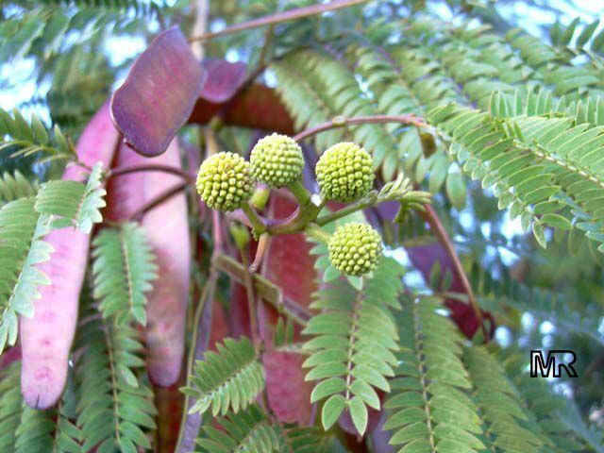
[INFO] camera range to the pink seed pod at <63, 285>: 38.5 centimeters
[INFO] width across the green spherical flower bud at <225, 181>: 1.8 centimeters
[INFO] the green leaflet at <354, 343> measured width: 3.2 centimeters
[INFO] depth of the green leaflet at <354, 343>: 38.4 centimeters
